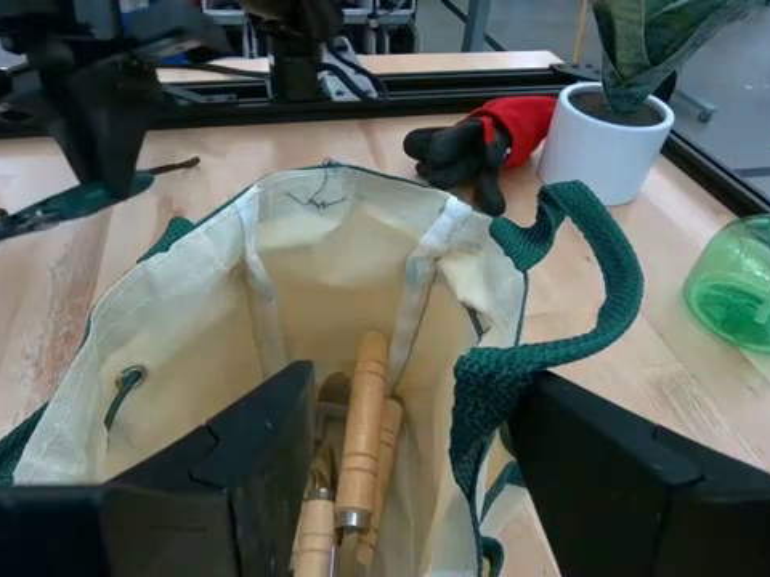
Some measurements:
Query: What is the up/down distance the TCP must travel in the tool frame to align with the white pot at pixel (602, 153)?
Result: 0.013 m up.
Query: Does the bag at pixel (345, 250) lie left or right of the jaws?
Result: Left.
Query: Determine the left-right offset of the white pot at pixel (602, 153) from the fingertips.
Result: 0.193 m right.
Query: What forward advance puts the fingertips level with the bag?
Result: 0.112 m.
